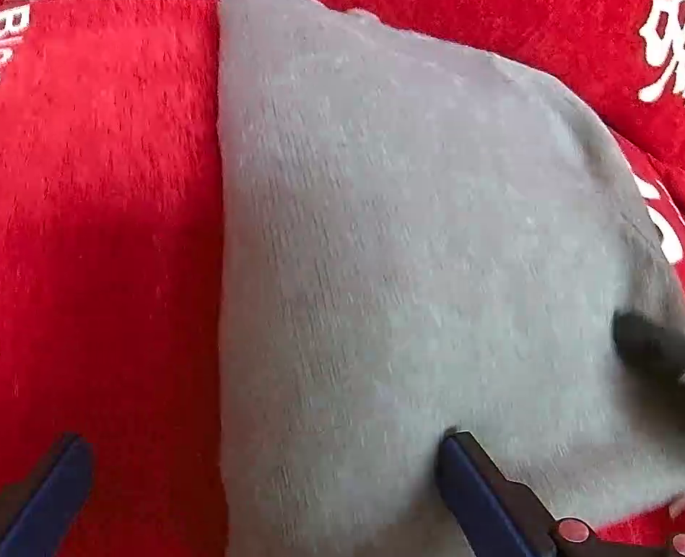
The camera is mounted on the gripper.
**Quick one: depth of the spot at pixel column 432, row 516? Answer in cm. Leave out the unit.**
10.0

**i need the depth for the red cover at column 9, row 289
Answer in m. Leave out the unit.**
0.119

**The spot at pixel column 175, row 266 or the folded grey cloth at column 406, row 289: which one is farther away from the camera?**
spot at pixel column 175, row 266

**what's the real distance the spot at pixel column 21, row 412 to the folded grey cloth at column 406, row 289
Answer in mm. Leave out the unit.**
116

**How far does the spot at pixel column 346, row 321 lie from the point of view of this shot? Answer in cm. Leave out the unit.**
10.7

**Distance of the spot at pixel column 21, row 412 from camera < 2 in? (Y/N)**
N

